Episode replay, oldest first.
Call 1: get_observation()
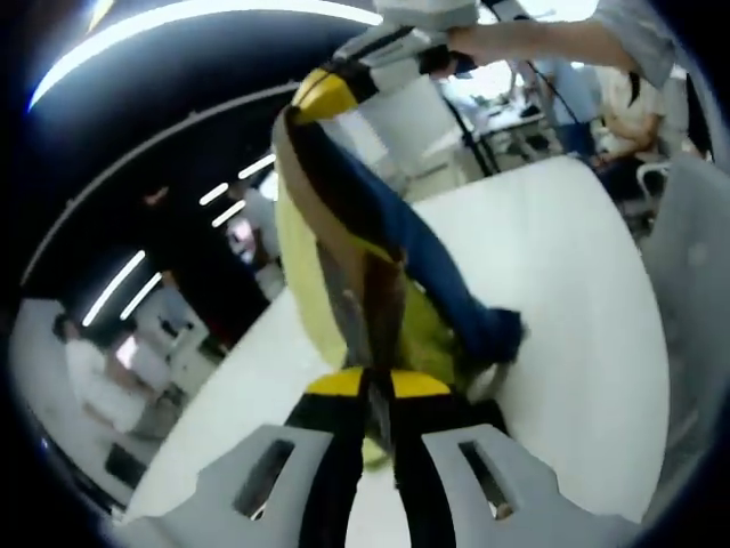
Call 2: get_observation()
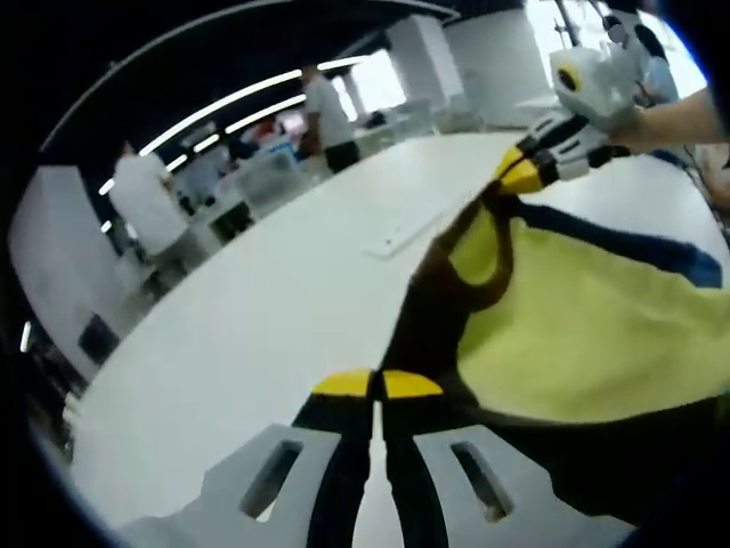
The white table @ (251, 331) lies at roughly 11 inches from the camera.
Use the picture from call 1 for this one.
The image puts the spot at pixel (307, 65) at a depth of 101 inches.
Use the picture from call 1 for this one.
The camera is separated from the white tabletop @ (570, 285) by 10 inches.
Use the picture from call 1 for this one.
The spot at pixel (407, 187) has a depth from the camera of 136 inches.
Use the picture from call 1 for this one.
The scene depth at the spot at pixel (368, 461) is 9 inches.
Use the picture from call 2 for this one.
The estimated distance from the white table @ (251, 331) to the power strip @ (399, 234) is 10 inches.
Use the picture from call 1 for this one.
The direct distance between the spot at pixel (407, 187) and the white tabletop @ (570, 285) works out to 136 inches.
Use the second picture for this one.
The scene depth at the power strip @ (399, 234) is 14 inches.
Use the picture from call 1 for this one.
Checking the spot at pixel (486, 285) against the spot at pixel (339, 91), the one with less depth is the spot at pixel (339, 91).
